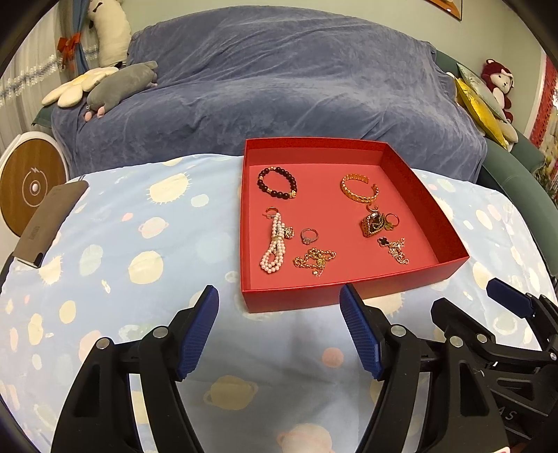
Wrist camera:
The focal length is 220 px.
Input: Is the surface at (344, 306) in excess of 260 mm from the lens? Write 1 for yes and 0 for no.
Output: 0
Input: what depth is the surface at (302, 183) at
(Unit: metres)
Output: 0.311
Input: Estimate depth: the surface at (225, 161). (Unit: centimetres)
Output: 34.1
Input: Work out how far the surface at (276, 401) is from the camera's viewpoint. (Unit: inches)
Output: 5.4
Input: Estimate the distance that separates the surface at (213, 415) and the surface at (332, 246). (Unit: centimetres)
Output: 21.1
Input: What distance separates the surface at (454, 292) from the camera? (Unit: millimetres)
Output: 200
